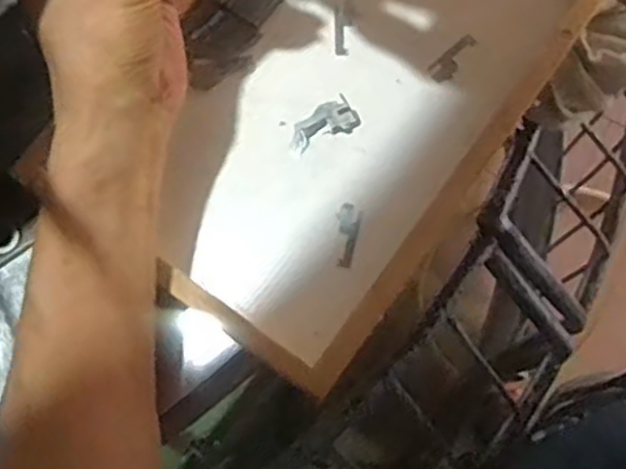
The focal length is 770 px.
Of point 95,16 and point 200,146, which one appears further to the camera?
point 200,146

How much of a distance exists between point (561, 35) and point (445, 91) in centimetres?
7.0

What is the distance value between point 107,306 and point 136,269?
0.92 inches

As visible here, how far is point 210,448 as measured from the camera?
105.6cm

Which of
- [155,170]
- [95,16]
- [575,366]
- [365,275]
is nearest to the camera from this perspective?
[95,16]

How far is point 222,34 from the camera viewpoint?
43.9 cm

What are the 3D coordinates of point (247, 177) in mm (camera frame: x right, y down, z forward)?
(-36, -31, 426)

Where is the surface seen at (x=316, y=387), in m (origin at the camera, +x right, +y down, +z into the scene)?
(0.002, 0.075, 0.376)

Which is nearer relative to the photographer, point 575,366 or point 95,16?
point 95,16

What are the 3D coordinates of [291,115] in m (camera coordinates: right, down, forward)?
(-0.012, -0.067, 0.430)

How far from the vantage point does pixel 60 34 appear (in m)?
0.33

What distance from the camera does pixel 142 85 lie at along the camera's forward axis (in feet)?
1.10

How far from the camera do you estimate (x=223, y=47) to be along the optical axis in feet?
1.44

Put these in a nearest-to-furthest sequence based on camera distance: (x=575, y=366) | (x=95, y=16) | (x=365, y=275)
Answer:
(x=95, y=16) < (x=365, y=275) < (x=575, y=366)

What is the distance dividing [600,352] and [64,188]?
1.48m

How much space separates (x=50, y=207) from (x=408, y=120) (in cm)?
19.8

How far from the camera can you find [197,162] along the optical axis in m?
0.42

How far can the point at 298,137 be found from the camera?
16.84 inches

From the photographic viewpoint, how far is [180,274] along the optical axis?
40.2 centimetres

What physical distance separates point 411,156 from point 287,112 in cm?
7.4

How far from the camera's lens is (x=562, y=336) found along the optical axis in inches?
29.36
